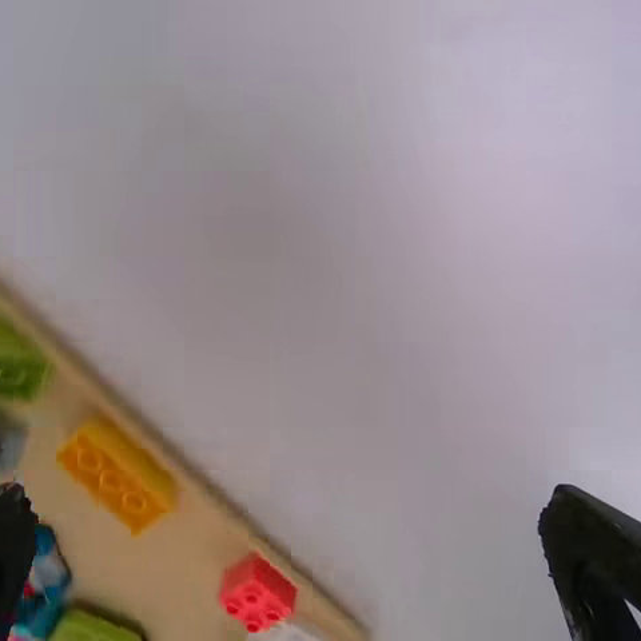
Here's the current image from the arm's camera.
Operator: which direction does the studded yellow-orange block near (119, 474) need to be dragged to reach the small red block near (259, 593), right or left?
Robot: right
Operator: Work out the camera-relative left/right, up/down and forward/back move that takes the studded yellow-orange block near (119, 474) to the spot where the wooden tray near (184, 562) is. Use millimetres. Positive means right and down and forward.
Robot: [25, 67, 46]
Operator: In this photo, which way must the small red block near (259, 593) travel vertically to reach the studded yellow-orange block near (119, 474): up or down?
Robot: up
